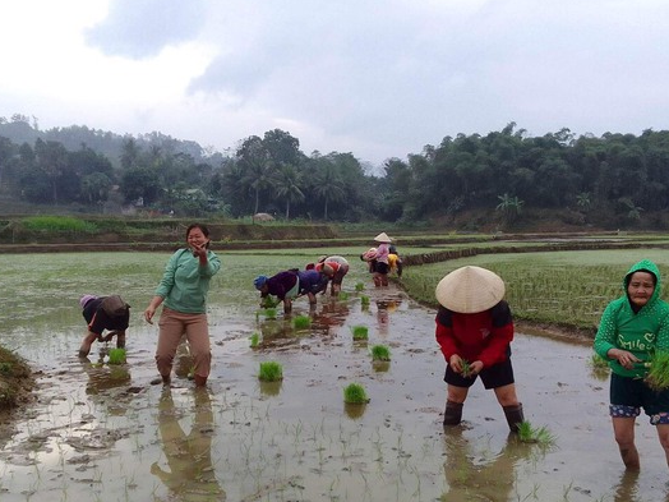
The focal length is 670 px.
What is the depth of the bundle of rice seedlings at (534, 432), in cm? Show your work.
Opposite edges: (517, 429), (552, 440)
Physical size ≈ 25.8 cm
Size in the image = √((552 − 517)² + (440 − 429)²) = 37 px
Distance = focal length × physical size ÷ size in the image = 670 × 25.8 ÷ 37 = 467.2 cm
